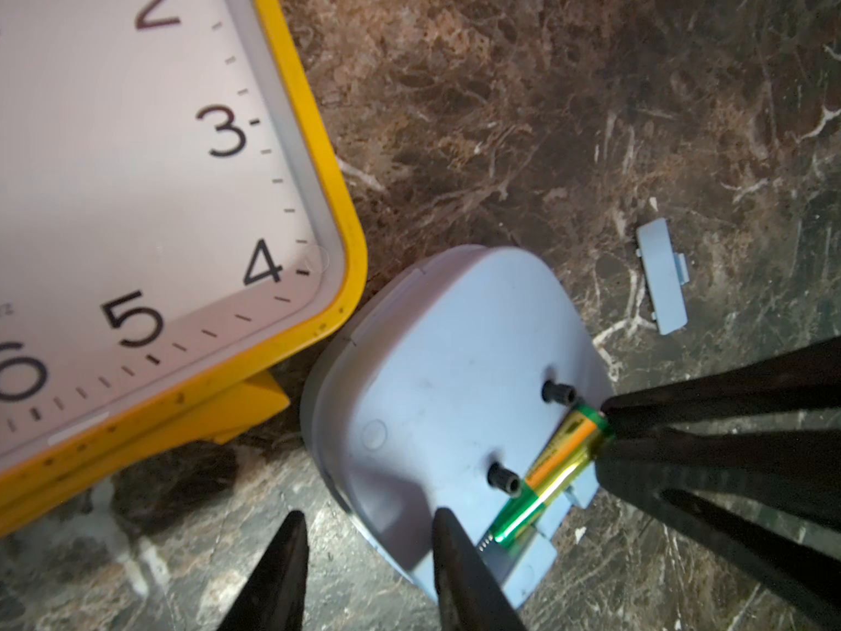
To reach the yellow clock, the green-and-yellow battery would have to move horizontally in the image, toward the left.
toward the green-and-yellow battery, the camera-relative depth direction for the yellow clock: farther
The way the green-and-yellow battery must go, vertically in the frame, to land at the yellow clock is up.
